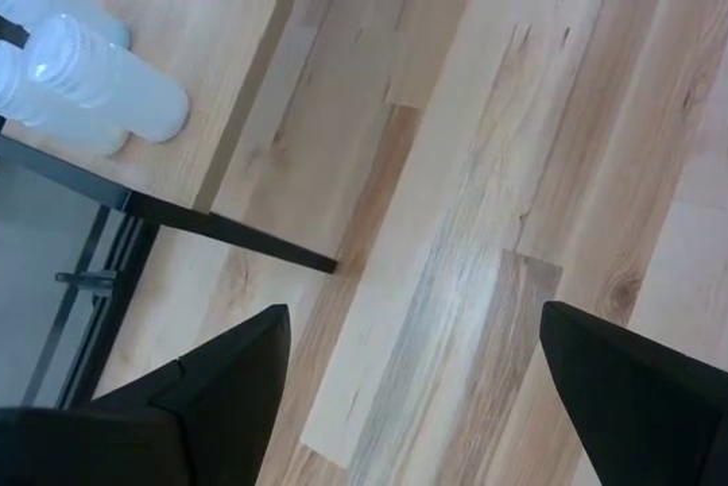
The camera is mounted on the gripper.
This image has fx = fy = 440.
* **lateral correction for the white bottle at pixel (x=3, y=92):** left
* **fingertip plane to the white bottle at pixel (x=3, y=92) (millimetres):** 104
